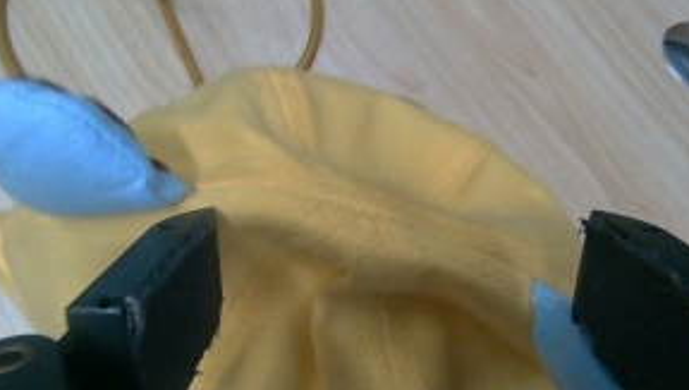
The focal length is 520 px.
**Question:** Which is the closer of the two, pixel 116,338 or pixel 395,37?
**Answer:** pixel 116,338

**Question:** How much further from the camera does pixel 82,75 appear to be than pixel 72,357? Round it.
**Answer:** ~0.18m

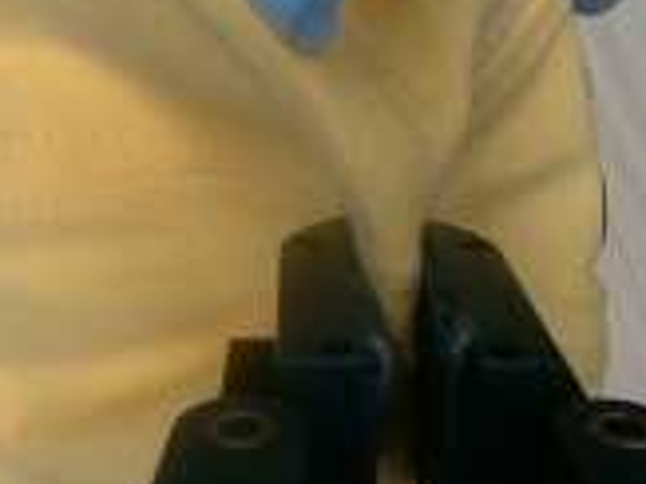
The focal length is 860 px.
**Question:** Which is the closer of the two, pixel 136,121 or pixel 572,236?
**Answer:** pixel 136,121

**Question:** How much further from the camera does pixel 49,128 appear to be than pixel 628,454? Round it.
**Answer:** ~0.06m

